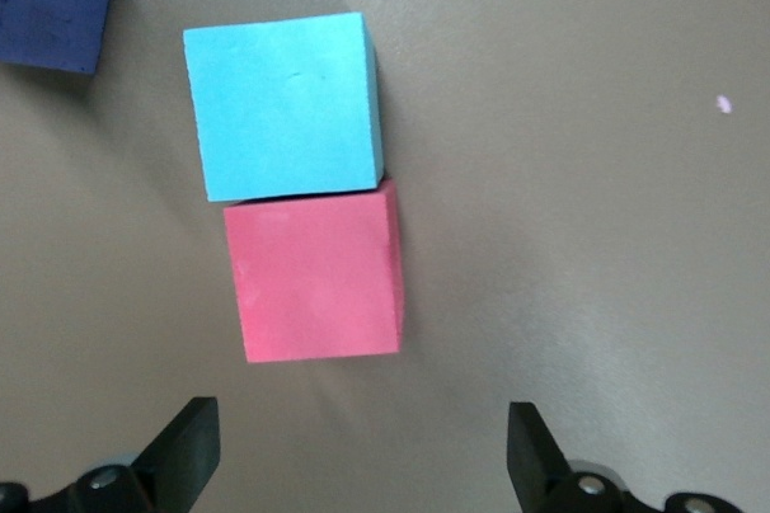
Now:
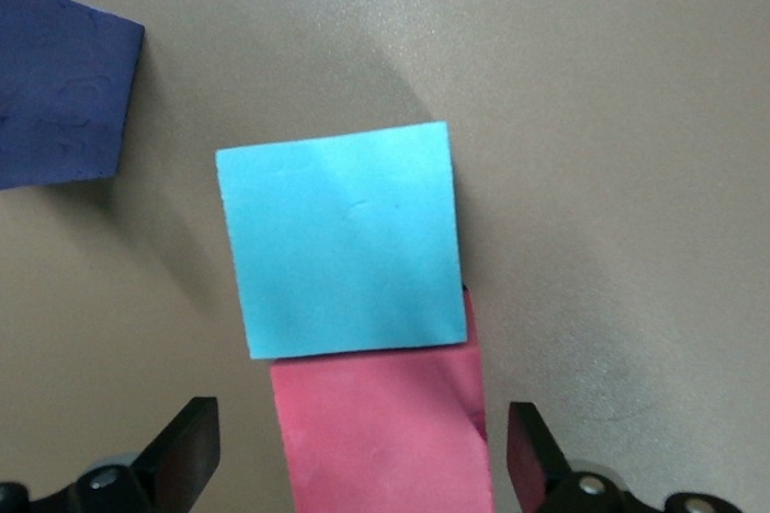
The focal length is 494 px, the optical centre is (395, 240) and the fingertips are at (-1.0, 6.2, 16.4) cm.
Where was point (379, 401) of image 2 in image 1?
[309, 237]
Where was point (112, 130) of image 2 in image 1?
[93, 30]
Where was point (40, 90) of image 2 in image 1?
out of view
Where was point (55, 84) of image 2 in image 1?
out of view
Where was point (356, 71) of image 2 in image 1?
out of view
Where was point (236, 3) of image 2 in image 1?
out of view
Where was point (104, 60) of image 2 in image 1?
out of view
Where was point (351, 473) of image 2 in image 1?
[286, 296]
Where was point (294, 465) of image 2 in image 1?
[241, 290]
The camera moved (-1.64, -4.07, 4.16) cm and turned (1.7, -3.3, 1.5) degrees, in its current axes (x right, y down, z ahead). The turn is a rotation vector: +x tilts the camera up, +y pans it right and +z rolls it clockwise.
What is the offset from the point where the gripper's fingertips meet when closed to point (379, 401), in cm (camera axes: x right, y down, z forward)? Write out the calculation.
Same point in image 1: (309, 237)
Lens distortion: small
With the camera's turn undone = (309, 237) rotated by (-1.7, 3.3, -1.5) degrees = (338, 253)
Disparity in y = 253 − 401 = -148 px
Pixels from centre = 253 − 240 = 13 px
Depth = (focal length × move down − pixels from centre × move ahead) ÷ disparity = (494 × (-4.07) − 13 × 4.16) ÷ (-148) = (-2010.58 − 54.08) ÷ (-148) = -2064.66 ÷ (-148) = 14.0 cm
Right of the camera = (x − centre x) × depth ÷ focal length = (379 − 395) × 14.0 ÷ 494 = -0.5 cm
Down from the camera = (y − centre y) × depth ÷ focal length = (401 − 240) × 14.0 ÷ 494 = 4.6 cm
From the fingertips = (right, down, depth) − fingertips = (-0.5, 4.6, 14.0) − (-1.0, 6.2, 16.4) = (0.5, -1.6, -2.4) cm
If I closed now, would that point be between the fingertips? no
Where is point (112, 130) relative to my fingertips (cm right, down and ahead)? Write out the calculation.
Same point in image 1: (93, 30)
Lens distortion: small
With the camera's turn undone = (93, 30) rotated by (-1.7, 3.3, -1.5) degrees = (129, 61)
Disparity in y = 61 − 130 = -69 px
Pixels from centre = 61 − 240 = -179 px
Depth = (focal length × move down − pixels from centre × move ahead) ÷ disparity = (494 × (-4.07) − (-179) × 4.16) ÷ (-69) = (-2010.58 − (-744.64)) ÷ (-69) = -1265.94 ÷ (-69) = 18.3 cm
Right of the camera = (x − centre x) × depth ÷ focal length = (112 − 395) × 18.3 ÷ 494 = -10.5 cm
Down from the camera = (y − centre y) × depth ÷ focal length = (130 − 240) × 18.3 ÷ 494 = -4.1 cm
From the fingertips = (right, down, depth) − fingertips = (-10.5, -4.1, 18.3) − (-1.0, 6.2, 16.4) = (-9.5, -10.3, 1.9) cm
If I closed now, would that point be between the fingertips? no
